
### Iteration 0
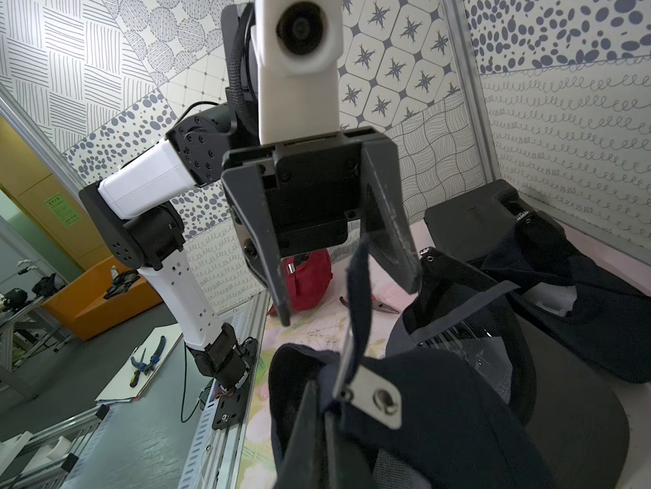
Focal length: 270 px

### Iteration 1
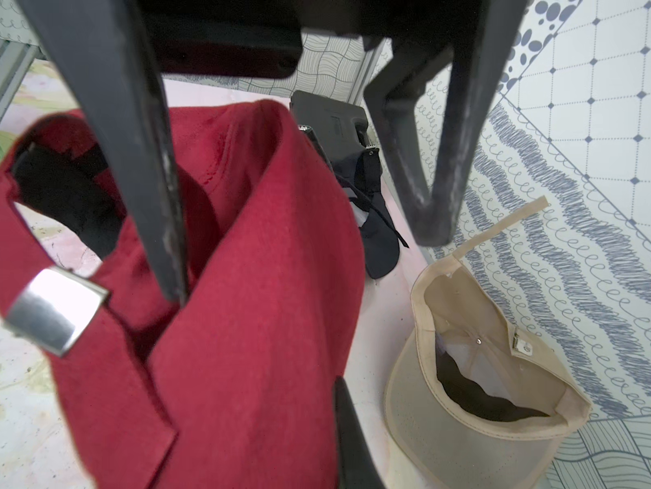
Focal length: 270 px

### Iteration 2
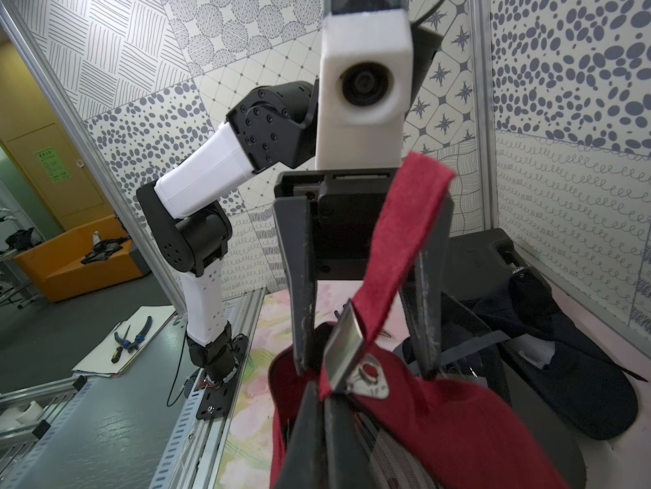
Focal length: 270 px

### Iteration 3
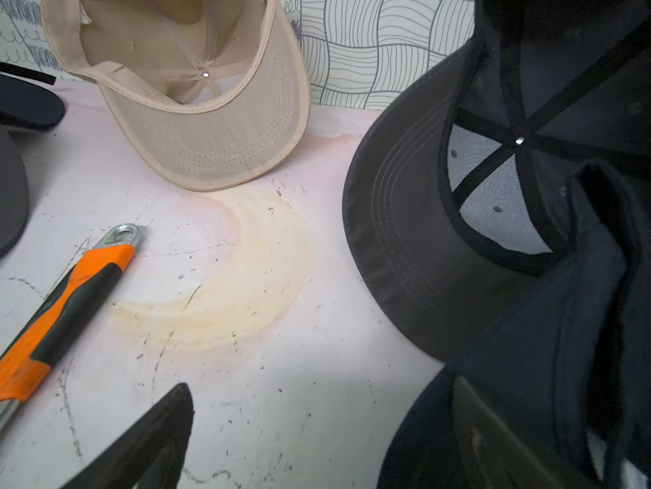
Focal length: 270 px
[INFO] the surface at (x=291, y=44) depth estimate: 252 millimetres
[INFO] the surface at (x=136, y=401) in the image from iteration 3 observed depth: 144 millimetres
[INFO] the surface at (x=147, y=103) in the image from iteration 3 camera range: 248 millimetres
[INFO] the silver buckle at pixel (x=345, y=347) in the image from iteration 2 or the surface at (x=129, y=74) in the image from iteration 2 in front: the silver buckle at pixel (x=345, y=347) in the image from iteration 2
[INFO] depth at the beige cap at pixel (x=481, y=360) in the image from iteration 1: 450 millimetres
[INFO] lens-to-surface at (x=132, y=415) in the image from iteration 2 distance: 623 millimetres
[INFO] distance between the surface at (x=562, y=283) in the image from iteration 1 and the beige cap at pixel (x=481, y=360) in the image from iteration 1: 158 millimetres
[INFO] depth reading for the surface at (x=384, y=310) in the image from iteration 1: 464 millimetres
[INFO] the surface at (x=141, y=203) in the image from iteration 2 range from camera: 368 millimetres
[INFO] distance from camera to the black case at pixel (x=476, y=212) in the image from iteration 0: 589 millimetres
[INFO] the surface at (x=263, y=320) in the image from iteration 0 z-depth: 781 millimetres
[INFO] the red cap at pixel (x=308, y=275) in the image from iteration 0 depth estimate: 632 millimetres
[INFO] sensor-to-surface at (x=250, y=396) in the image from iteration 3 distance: 150 millimetres
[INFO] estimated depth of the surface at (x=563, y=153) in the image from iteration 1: 376 millimetres
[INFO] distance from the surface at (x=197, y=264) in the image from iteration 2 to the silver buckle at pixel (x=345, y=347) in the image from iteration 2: 388 millimetres
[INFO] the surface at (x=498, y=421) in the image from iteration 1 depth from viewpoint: 353 millimetres
